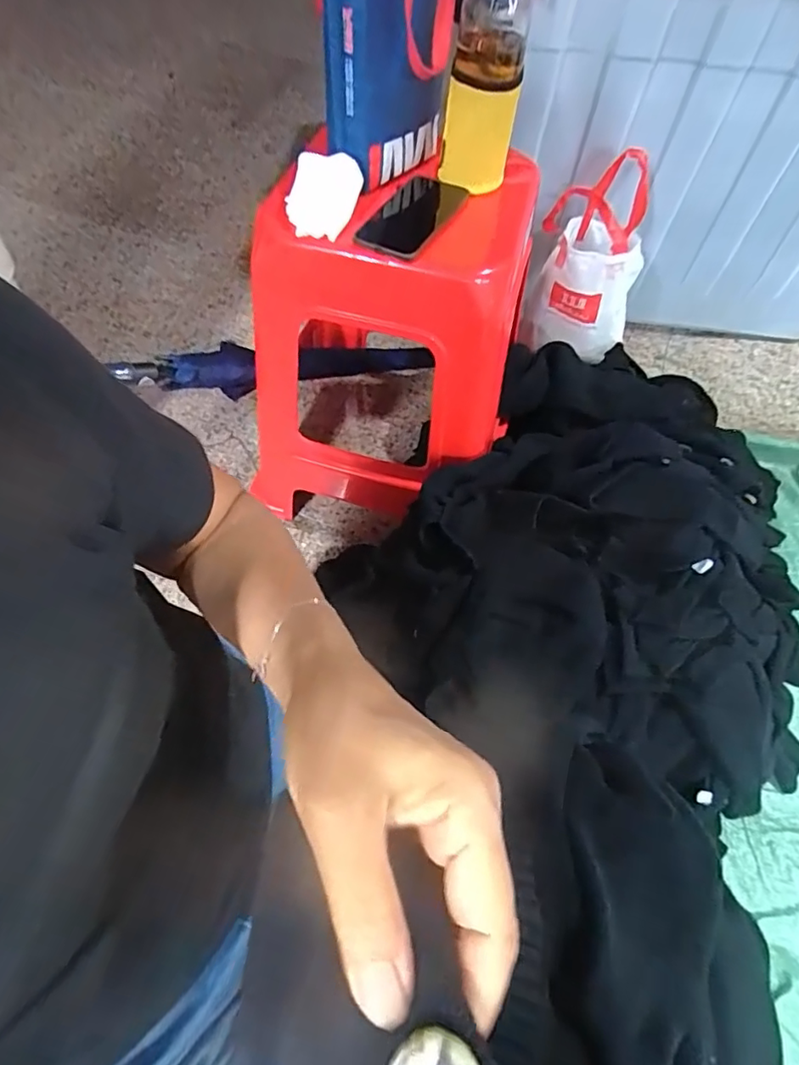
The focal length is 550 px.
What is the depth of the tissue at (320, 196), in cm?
63.2
